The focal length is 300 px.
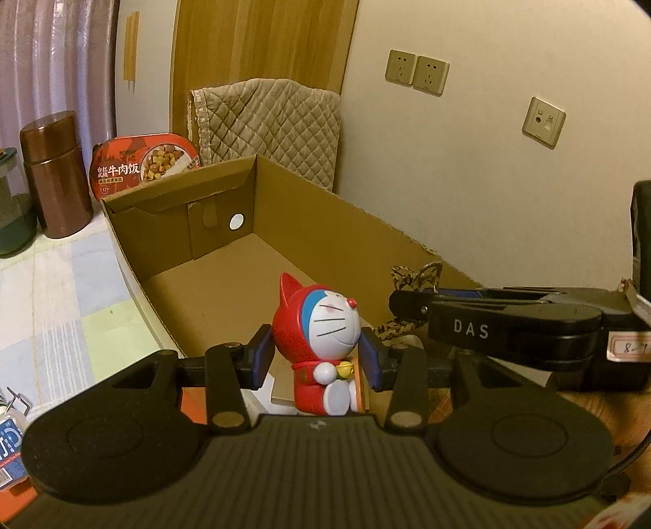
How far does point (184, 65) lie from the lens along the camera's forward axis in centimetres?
46.3

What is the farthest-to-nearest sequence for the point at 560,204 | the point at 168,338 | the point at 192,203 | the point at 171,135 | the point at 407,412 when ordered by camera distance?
the point at 560,204, the point at 171,135, the point at 192,203, the point at 168,338, the point at 407,412

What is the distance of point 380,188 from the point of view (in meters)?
0.840

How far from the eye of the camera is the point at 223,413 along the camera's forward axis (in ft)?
0.206

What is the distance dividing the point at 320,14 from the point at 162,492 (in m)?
0.853

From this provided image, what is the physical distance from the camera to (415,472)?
44 millimetres

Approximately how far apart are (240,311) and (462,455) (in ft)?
1.047

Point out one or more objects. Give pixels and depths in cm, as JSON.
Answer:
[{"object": "open brown cardboard box", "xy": [325, 243], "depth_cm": 35.7}]

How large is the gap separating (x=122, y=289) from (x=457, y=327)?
1.219 feet

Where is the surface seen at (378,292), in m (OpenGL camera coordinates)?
(0.065, -0.036, -0.328)

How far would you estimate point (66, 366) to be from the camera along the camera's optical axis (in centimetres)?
22.8

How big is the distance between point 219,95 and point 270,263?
0.362 meters

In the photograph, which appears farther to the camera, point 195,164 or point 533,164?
point 533,164

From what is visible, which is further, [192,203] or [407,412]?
[192,203]

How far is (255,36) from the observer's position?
522mm

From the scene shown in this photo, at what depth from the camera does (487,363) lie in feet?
0.270

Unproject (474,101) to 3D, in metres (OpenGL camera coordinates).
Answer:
(0.354, 0.359, -0.560)

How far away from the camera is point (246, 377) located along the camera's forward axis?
10.0 cm
